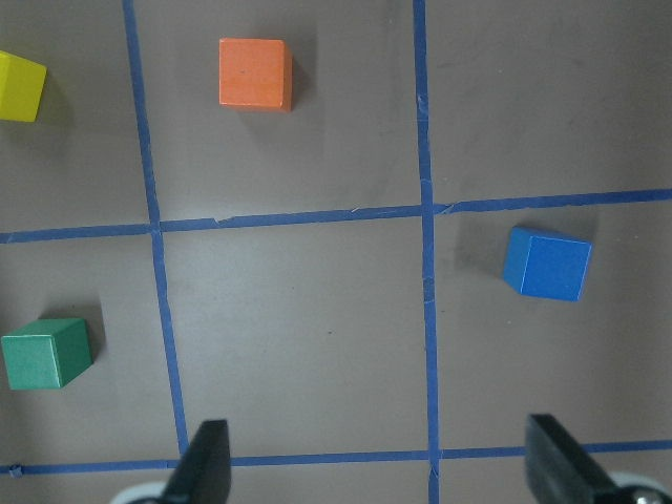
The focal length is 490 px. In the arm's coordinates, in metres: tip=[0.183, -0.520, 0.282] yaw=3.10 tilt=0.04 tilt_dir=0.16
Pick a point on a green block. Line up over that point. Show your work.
Green block: at (47, 352)
Going straight down, the gripper lands at: (365, 277)
Error right in the picture ≈ -0.272 m
Error up in the picture ≈ -0.052 m
Picture right, in the arm's axes = (cos(yaw), sin(yaw)) = (cos(3.10), sin(3.10)) = (-0.999, 0.042)
Picture up, in the arm's axes = (-sin(yaw), cos(yaw)) = (-0.042, -0.999)
Move = error right × picture right + error up × picture up = -0.272 × (-0.999, 0.042) + (-0.052) × (-0.042, -0.999) = (0.274, 0.041) m
Target = tip + move = (0.183, -0.520) + (0.274, 0.041) = (0.457, -0.479) m
Length of the move = √(0.274² + 0.041²) = 0.277 m
Lined up already (within 0.02 m)? 0.277 ≥ 0.02, so no
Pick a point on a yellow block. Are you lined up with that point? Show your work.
Yellow block: at (22, 76)
Going straight down, the gripper lands at: (365, 277)
Error right in the picture ≈ -0.276 m
Error up in the picture ≈ 0.178 m
Picture right, in the arm's axes = (cos(yaw), sin(yaw)) = (cos(3.10), sin(3.10)) = (-0.999, 0.042)
Picture up, in the arm's axes = (-sin(yaw), cos(yaw)) = (-0.042, -0.999)
Move = error right × picture right + error up × picture up = -0.276 × (-0.999, 0.042) + 0.178 × (-0.042, -0.999) = (0.268, -0.189) m
Target = tip + move = (0.183, -0.520) + (0.268, -0.189) = (0.451, -0.709) m
Length of the move = √(0.268² + (-0.189)²) = 0.328 m
Lined up (within 0.02 m)? 0.328 ≥ 0.02, so no
